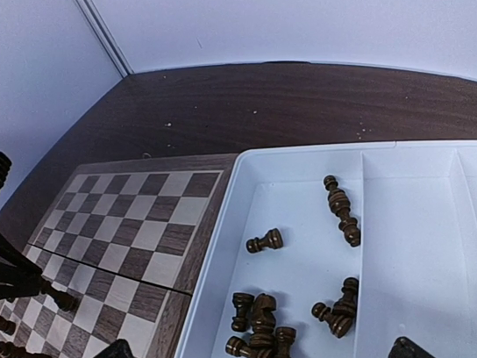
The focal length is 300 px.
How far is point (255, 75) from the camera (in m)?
0.44
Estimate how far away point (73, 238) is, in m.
0.29
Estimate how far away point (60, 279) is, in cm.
25.6
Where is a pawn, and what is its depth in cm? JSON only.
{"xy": [272, 239], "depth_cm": 22.6}
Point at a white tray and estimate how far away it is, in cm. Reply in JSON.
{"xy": [443, 261], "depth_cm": 18.1}
